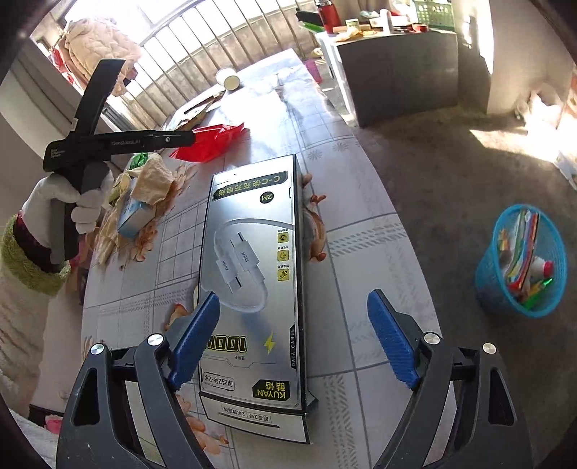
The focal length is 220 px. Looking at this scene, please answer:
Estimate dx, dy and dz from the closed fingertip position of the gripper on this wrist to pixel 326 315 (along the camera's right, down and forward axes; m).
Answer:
(0.020, 0.015, 0.010)

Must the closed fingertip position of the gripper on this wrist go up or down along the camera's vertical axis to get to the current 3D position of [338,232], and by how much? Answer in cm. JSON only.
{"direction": "up", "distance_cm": 4.1}

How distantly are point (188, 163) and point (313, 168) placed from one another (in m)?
0.235

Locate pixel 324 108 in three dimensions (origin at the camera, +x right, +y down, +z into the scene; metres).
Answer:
(0.039, -0.168, 0.250)

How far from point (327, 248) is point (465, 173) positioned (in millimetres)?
748

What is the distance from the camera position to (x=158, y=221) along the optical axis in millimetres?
285

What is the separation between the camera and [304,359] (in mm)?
120

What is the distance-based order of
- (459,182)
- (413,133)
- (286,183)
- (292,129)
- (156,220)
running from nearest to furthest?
(286,183)
(292,129)
(156,220)
(459,182)
(413,133)

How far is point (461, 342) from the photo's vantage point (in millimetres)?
404

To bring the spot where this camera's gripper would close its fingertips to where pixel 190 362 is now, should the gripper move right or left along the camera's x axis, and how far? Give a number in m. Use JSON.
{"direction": "left", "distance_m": 0.046}

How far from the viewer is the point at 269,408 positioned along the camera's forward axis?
11.0cm

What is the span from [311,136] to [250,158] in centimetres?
7.8

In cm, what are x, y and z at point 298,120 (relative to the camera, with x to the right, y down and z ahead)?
(0.5, -14.9, 25.3)

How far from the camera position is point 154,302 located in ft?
0.710

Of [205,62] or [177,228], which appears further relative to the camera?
[205,62]

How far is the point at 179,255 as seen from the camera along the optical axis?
0.750 feet

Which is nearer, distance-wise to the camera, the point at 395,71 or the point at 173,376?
the point at 173,376

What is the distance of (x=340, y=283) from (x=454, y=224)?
602 millimetres

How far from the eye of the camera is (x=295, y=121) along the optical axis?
255 mm

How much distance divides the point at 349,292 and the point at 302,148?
0.158m

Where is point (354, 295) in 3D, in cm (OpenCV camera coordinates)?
(3.9, 3.8, 13.8)

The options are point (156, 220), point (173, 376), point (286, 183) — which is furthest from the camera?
point (156, 220)

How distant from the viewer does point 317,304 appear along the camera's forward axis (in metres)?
0.145

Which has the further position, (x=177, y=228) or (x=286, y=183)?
(x=177, y=228)

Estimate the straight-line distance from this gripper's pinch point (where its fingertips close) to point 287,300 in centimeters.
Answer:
1.1

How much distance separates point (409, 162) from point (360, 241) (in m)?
0.701

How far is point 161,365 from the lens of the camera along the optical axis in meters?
0.064
